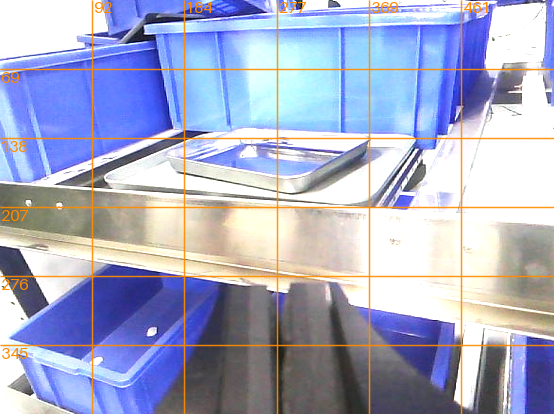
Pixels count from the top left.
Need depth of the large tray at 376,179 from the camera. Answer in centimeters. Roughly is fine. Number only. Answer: 53
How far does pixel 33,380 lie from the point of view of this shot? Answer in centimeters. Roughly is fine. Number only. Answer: 95
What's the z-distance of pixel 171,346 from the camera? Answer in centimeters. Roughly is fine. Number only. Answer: 88
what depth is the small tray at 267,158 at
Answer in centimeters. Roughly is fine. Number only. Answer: 68
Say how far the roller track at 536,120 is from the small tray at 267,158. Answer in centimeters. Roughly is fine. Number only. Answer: 37
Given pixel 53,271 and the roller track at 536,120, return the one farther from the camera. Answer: pixel 53,271
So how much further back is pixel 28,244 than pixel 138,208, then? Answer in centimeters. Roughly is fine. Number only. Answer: 9
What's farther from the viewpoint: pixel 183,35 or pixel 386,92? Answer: pixel 183,35
